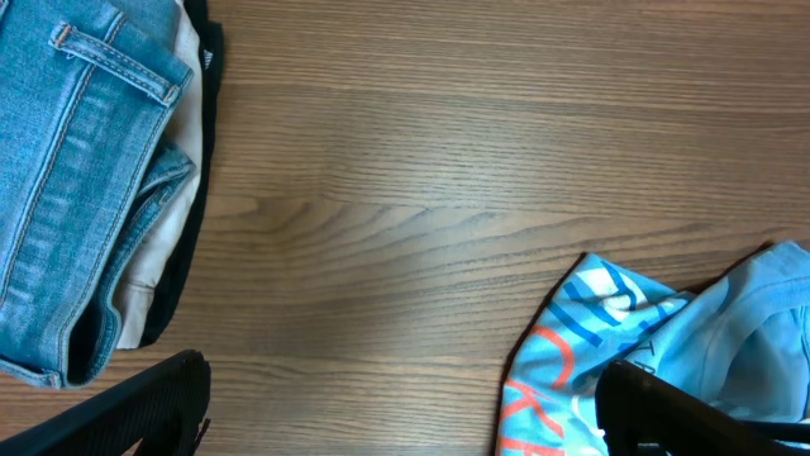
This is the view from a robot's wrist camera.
<question>Is the black garment at pixel (209, 29) positioned less than 130 millimeters from the arm's fingertips? Write 1 for yes and 0 for no.</question>
<answer>0</answer>
